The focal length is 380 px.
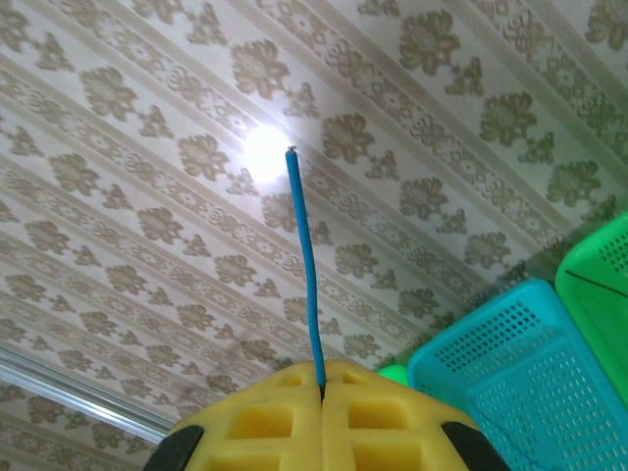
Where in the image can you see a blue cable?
(310, 266)

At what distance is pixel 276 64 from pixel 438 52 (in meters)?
0.185

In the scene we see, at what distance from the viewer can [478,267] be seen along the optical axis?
23.04 inches

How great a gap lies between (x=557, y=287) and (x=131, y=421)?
0.864 metres

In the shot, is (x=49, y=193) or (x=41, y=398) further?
(x=41, y=398)

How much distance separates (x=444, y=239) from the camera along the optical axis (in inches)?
22.16

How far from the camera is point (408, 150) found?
49.2cm

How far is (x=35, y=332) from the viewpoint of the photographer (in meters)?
0.743

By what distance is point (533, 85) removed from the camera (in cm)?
43.8

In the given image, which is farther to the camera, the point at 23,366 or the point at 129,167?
the point at 23,366

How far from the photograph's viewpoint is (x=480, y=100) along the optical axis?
45.2 cm

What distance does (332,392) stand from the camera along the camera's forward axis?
76 millimetres

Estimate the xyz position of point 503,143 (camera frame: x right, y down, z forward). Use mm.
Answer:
(235, -115, 478)

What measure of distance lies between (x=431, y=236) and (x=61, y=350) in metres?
0.755

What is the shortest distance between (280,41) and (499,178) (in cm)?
32.6

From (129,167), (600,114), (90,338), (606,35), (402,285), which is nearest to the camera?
(606,35)

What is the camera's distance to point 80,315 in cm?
70.7

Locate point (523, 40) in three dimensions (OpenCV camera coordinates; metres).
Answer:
(0.226, -0.213, 0.414)
